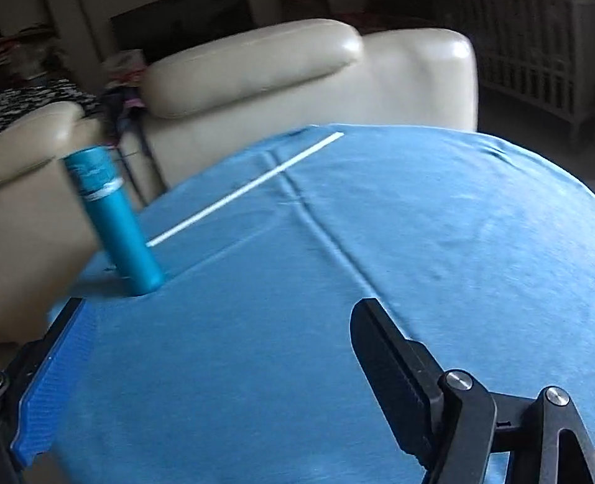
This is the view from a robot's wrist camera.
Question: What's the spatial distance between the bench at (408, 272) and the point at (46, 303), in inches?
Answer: That's roughly 41.0 inches.

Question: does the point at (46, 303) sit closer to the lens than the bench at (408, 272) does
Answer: no

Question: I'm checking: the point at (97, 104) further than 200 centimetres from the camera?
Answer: no

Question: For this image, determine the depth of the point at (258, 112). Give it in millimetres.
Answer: Its depth is about 835 millimetres.

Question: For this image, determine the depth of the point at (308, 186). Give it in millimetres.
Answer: The camera is 682 millimetres from the point at (308, 186).

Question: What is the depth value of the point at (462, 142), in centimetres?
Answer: About 71.1 centimetres from the camera.

